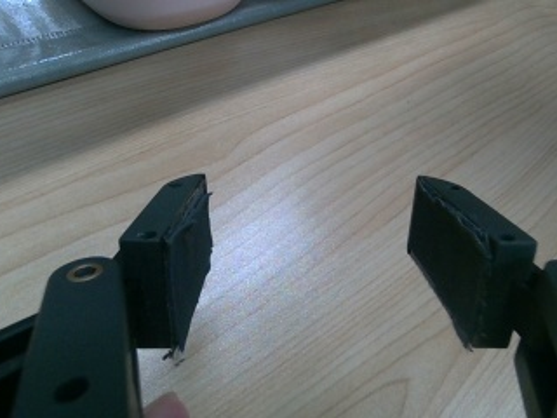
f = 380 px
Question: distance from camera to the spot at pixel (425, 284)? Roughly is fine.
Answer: 0.17 m.

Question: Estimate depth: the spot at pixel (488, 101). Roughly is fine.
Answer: 0.24 m.

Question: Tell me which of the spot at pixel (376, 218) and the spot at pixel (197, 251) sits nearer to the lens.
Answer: The spot at pixel (197, 251).

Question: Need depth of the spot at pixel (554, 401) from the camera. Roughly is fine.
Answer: 0.06 m.

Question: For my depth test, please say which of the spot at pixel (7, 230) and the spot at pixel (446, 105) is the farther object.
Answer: The spot at pixel (446, 105).

